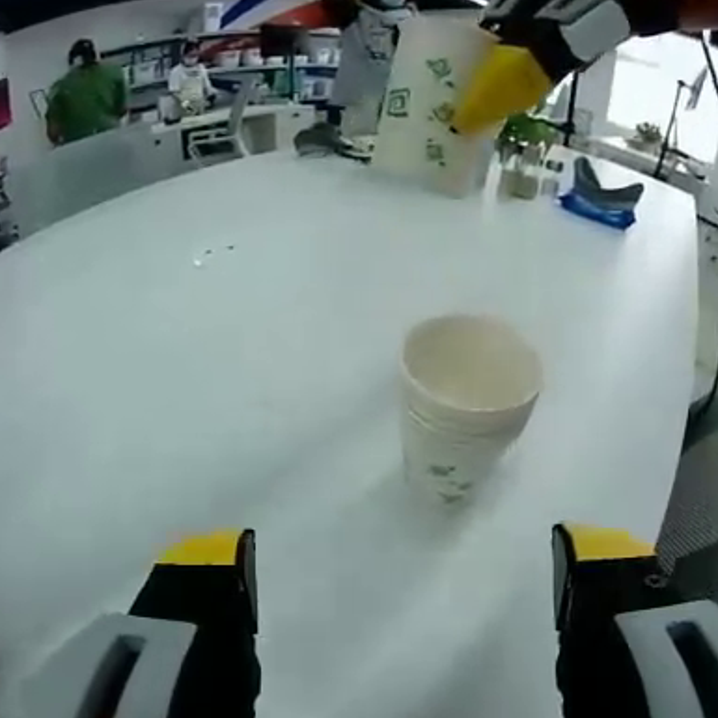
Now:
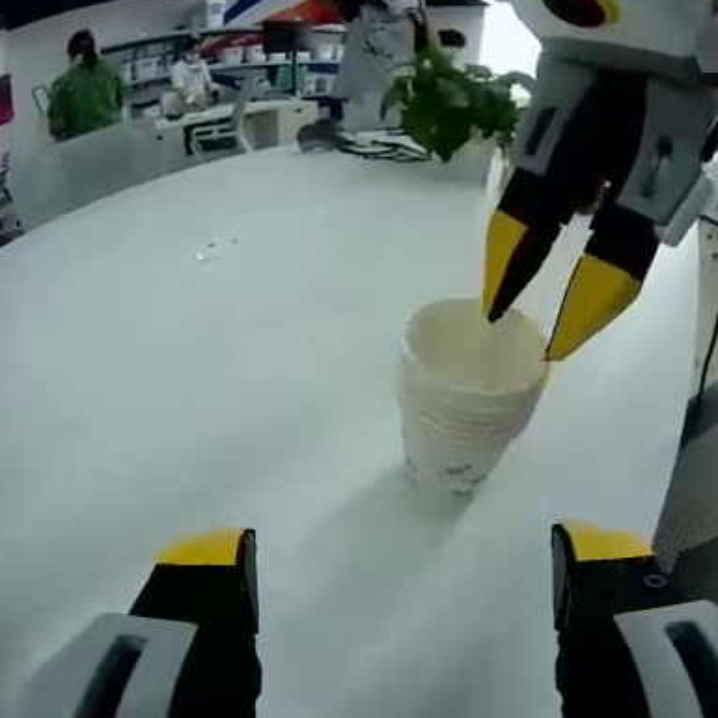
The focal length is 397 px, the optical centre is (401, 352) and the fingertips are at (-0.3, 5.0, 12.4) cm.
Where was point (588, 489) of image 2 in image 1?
[590, 490]
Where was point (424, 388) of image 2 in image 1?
[422, 397]
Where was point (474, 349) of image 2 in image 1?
[469, 366]
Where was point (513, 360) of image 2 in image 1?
[508, 376]
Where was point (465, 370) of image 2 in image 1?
[460, 385]
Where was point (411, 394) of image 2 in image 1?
[409, 402]
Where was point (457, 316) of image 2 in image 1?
[453, 333]
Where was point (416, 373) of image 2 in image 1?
[413, 386]
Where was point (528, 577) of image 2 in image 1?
[529, 578]
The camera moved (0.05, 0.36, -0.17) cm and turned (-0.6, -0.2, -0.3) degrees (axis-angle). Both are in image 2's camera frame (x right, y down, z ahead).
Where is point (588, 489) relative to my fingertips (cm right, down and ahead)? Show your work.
Match in image 1: (590, 490)
Lens distortion: too large to triangulate
Estimated depth: about 25.4 cm
Right of the camera: about 13.7 cm
Down from the camera: about 10.0 cm
Offset = (right, down, depth) - fingertips = (13.7, 10.0, 25.4) - (-0.3, 5.0, 12.4) = (14.0, 5.0, 13.0) cm
Between the fingers? no
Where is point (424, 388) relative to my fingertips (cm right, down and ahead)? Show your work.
Match in image 1: (422, 397)
Lens distortion: small
With the camera's turn undone = (422, 397) rotated by (0.6, 0.2, 0.3) degrees = (423, 393)
Parallax in y = 393 - 388 = 5 px, too small to triangulate
Estimated depth: about 19.0 cm
Right of the camera = (x - centre x) * depth / focal length = (424 - 401) * 19.0 / 397 = 1.1 cm
Down from the camera = (y - centre y) * depth / focal length = (388 - 352) * 19.0 / 397 = 1.7 cm
Offset = (right, down, depth) - fingertips = (1.1, 1.7, 19.0) - (-0.3, 5.0, 12.4) = (1.4, -3.3, 6.6) cm
Between the fingers? no
